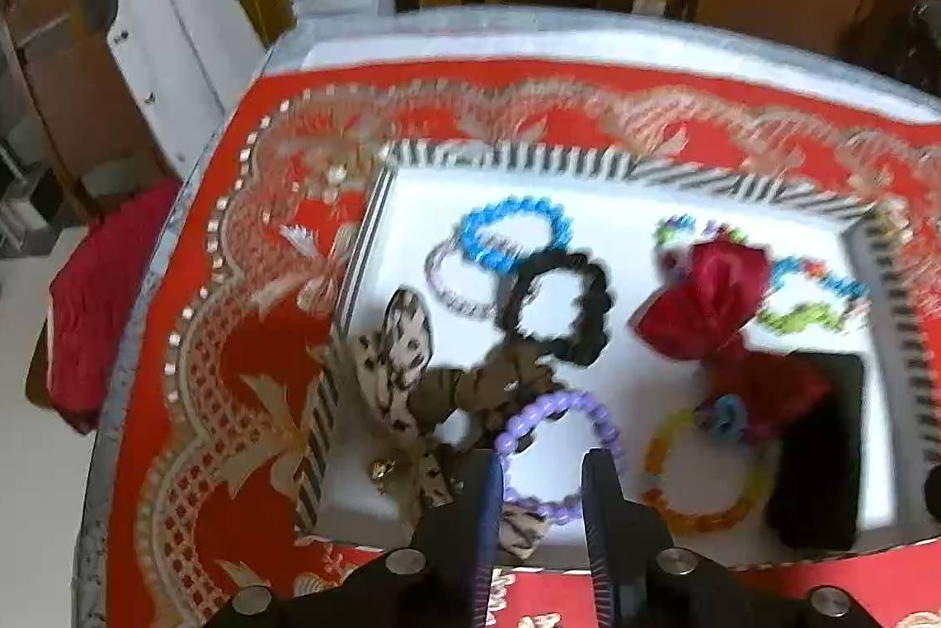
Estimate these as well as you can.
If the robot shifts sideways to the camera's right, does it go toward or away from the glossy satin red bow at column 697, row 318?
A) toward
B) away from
A) toward
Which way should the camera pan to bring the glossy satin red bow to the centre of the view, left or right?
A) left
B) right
B) right
